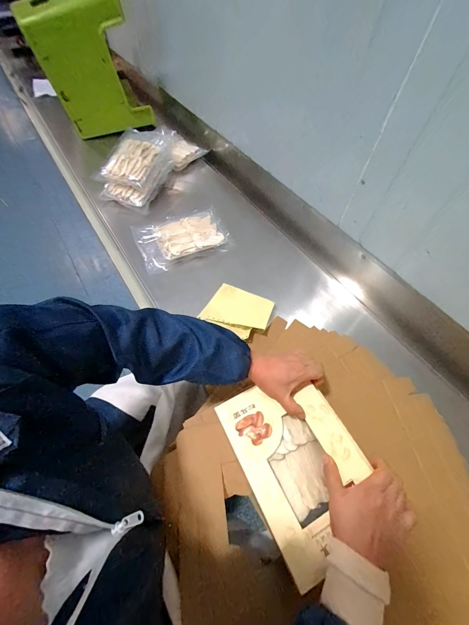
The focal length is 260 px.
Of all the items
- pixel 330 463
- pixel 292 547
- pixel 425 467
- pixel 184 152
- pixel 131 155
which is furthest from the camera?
pixel 184 152

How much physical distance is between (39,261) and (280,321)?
3.532ft

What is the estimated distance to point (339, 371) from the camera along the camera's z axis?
57.1cm

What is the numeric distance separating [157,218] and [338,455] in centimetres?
72.9

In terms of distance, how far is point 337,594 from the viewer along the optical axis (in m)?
0.29

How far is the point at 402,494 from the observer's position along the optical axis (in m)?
0.36

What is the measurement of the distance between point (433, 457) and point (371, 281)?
1.652 feet

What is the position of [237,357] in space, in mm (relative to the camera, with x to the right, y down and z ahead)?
(4, 71, 405)

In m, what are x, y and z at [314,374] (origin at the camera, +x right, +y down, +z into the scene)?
(0.132, 0.102, 0.425)

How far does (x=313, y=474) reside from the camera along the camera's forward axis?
394 millimetres

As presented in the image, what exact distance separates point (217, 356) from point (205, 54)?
3.814 feet

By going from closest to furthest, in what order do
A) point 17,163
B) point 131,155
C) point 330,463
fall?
point 330,463 → point 131,155 → point 17,163

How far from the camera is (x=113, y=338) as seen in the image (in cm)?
35.6

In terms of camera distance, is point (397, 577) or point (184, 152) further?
point (184, 152)

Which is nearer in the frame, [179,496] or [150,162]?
[179,496]

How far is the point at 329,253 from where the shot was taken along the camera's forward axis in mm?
878

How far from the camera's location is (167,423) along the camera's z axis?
1.639 feet

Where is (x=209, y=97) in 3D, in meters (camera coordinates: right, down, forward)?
(-0.118, -1.017, 1.217)

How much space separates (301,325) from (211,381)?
282mm

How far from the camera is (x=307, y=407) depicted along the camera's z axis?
430mm

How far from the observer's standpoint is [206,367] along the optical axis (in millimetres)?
399

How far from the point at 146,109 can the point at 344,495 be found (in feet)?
4.38
